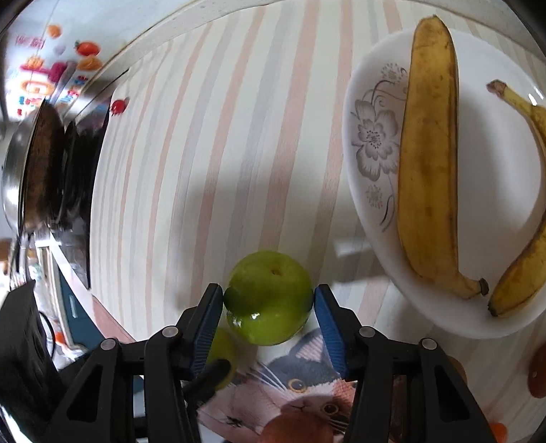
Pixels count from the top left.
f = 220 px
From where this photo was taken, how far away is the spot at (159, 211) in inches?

About 8.4 inches.

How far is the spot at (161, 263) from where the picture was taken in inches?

I'd estimate 8.4 inches.

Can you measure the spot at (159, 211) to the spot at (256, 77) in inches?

approx 6.5 inches

